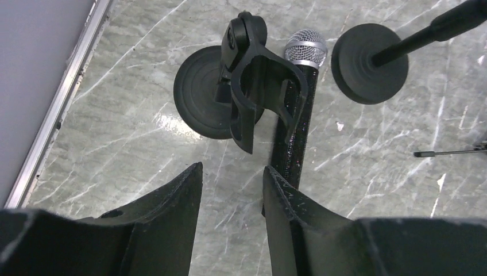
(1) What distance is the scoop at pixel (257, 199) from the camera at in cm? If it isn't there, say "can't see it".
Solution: can't see it
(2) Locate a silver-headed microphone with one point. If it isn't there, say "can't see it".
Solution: (306, 49)
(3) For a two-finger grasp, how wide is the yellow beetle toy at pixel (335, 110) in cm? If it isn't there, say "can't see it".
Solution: can't see it
